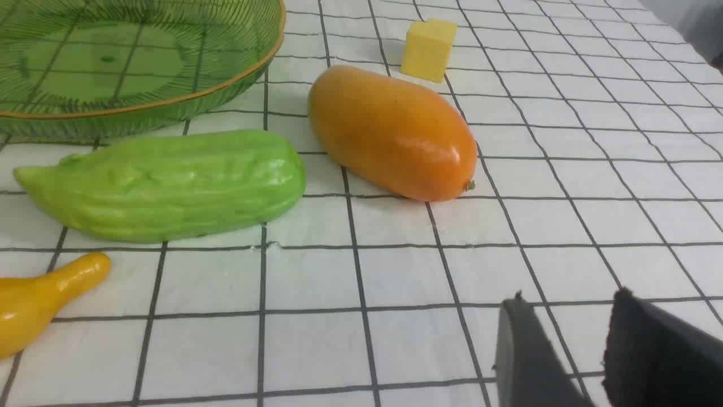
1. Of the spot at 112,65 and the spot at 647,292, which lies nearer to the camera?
spot at 647,292
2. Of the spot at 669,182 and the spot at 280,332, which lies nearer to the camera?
spot at 280,332
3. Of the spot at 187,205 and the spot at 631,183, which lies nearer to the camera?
spot at 187,205
